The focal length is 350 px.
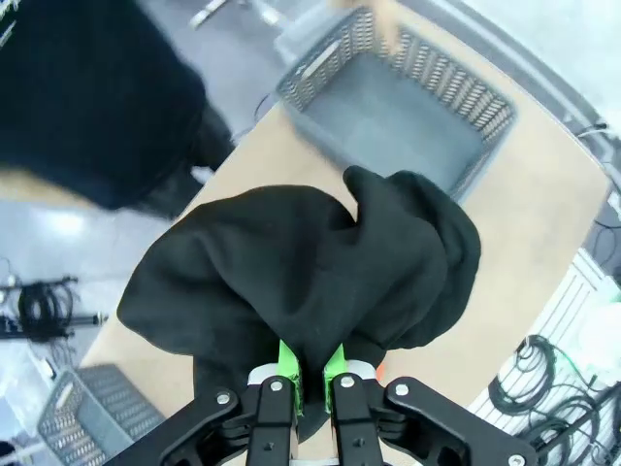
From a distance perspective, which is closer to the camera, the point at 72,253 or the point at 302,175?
the point at 302,175

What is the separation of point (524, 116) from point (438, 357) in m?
0.459

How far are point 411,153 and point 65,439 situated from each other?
868mm

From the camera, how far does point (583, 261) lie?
2.058 ft

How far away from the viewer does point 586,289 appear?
2.029ft

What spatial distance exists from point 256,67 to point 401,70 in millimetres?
1217

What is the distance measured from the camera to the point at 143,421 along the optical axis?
49.4cm

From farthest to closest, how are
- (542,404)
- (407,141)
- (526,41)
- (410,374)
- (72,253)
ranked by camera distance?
(72,253) > (526,41) > (542,404) > (407,141) > (410,374)

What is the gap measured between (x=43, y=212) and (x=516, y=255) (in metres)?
2.256

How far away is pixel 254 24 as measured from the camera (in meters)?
1.611

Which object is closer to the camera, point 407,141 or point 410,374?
point 410,374

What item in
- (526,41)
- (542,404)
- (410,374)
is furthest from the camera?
(526,41)

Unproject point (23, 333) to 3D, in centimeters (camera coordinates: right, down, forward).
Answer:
(-134.6, 46.7, 120.3)

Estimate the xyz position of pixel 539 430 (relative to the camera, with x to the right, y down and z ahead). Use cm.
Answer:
(50.5, 43.3, 56.6)

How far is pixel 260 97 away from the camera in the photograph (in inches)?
61.08

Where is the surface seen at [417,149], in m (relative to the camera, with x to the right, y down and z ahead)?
(0.179, -0.142, 0.554)

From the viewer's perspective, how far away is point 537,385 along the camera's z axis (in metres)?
0.604

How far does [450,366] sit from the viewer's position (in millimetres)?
513

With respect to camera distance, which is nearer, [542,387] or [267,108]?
[542,387]

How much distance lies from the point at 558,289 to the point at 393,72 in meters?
0.576

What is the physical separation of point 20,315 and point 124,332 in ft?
5.784

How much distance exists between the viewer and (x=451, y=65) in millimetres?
454

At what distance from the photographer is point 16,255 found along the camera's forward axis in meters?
1.661
